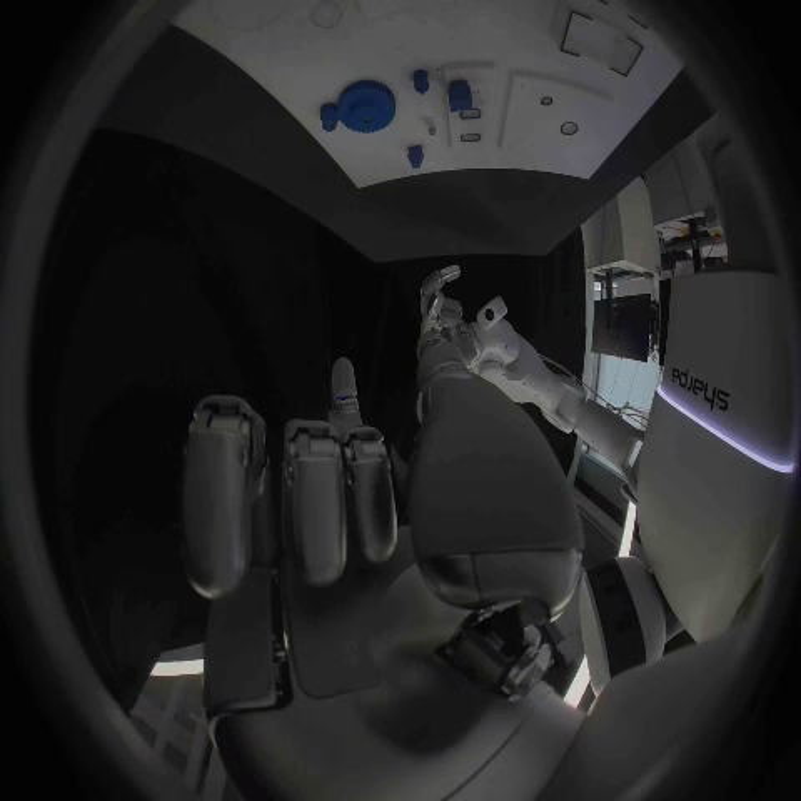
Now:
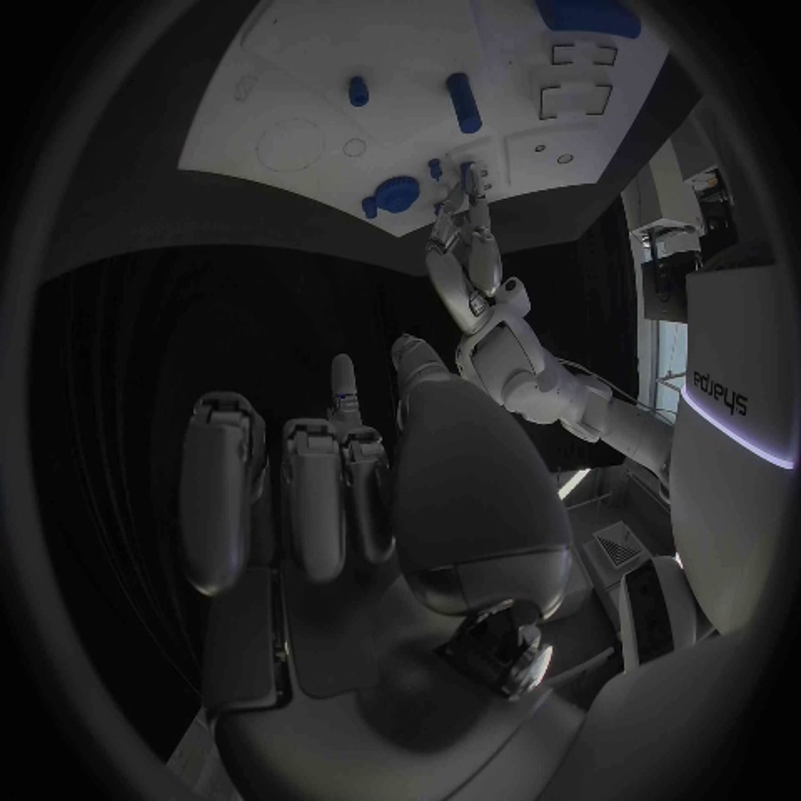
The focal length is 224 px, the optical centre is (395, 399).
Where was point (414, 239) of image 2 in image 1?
[377, 196]
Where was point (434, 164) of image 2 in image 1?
[420, 77]
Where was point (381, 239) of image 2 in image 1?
[337, 185]
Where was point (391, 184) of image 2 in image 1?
[361, 89]
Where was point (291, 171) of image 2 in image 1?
[241, 28]
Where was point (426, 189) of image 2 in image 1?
[403, 115]
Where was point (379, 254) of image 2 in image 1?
[332, 211]
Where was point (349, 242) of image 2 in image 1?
[298, 179]
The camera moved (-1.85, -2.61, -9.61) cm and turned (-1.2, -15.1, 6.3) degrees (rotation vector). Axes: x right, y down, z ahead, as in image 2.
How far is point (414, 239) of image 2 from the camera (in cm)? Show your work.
Match in image 1: (377, 196)
Lens distortion: too large to triangulate
Depth by eye ≈ 46.2 cm
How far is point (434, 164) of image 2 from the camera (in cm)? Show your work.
Match in image 1: (420, 77)
Lens distortion: too large to triangulate
Depth by eye ≈ 20.8 cm
